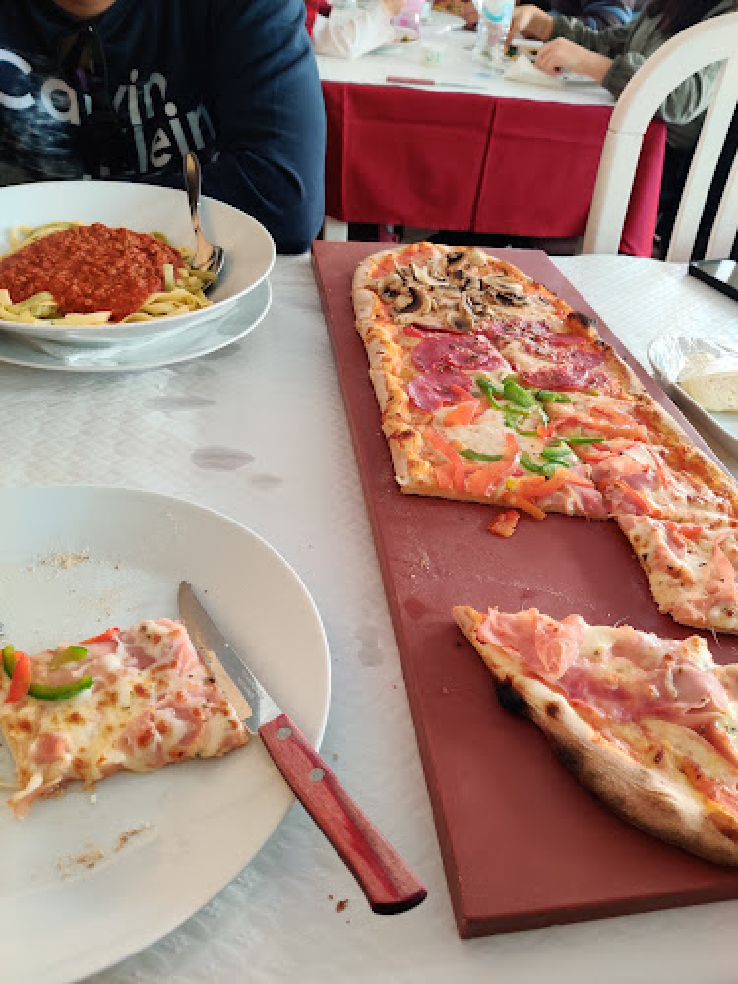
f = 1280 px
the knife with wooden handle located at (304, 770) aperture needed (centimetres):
2.2
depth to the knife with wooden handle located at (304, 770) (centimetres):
73.8
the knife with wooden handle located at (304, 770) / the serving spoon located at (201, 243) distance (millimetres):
498
